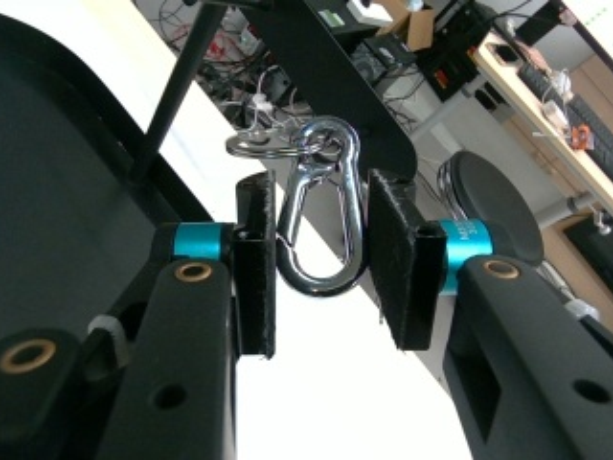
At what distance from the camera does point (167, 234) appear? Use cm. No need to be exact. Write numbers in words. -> Nine centimetres.
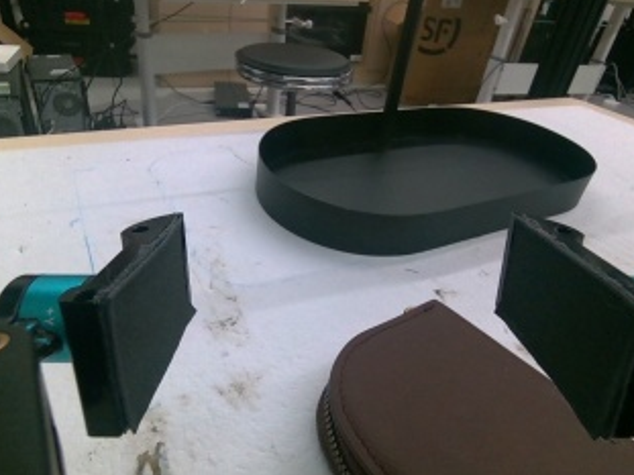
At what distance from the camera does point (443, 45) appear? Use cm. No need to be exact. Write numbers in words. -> Two hundred forty-two centimetres.
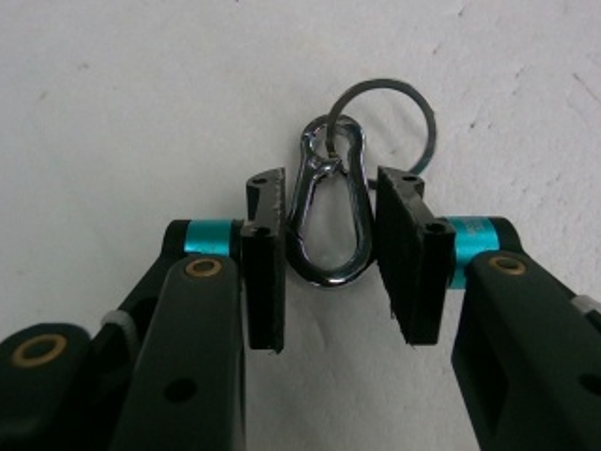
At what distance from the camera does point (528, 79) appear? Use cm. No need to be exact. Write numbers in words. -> Thirteen centimetres.
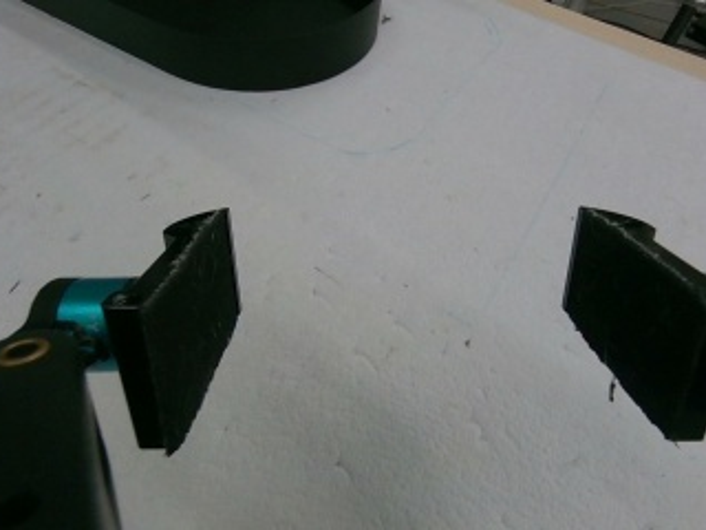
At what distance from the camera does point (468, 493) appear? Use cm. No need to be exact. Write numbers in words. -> Fifteen centimetres.
